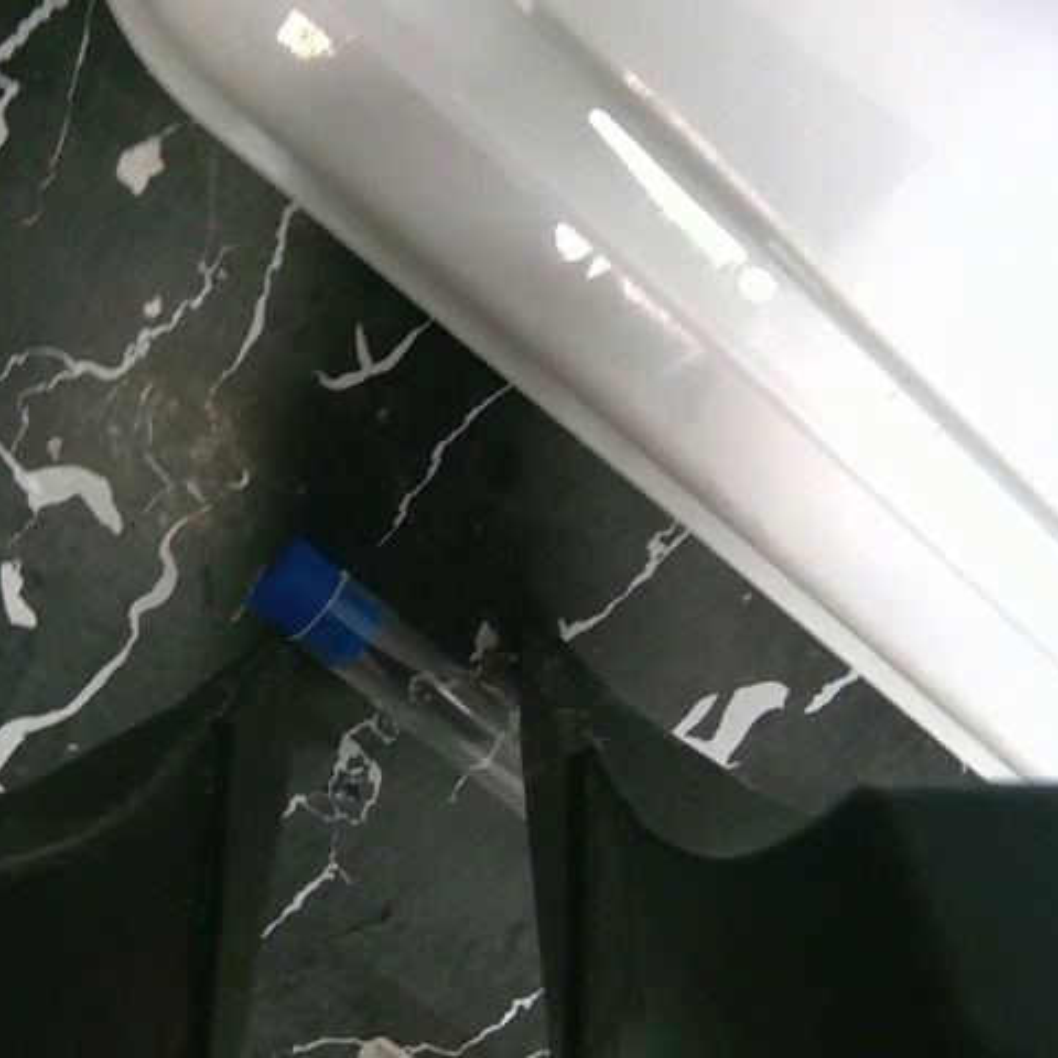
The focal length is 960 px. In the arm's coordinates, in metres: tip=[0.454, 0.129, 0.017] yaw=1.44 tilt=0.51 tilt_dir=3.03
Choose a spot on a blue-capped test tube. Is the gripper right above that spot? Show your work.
Blue-capped test tube: at (311, 600)
Where the gripper would land: (403, 644)
Gap right in the image ≈ -0.013 m
Gap up in the image ≈ 0.010 m
Image right, in the arm's axes = (cos(yaw), sin(yaw)) = (cos(1.44), sin(1.44)) = (0.130, 0.991)
Image up, in the arm's axes = (-sin(yaw), cos(yaw)) = (-0.991, 0.130)
Move = gap right · image right + gap up · image up = -0.013 · (0.130, 0.991) + 0.010 · (-0.991, 0.130) = (-0.012, -0.012) m
Goal = tip + move = (0.454, 0.129) + (-0.012, -0.012) = (0.442, 0.117) m
Length of the move = √((-0.012)² + (-0.012)²) = 0.017 m
Lined up (within 0.02 m)? 0.017 < 0.02, so yes
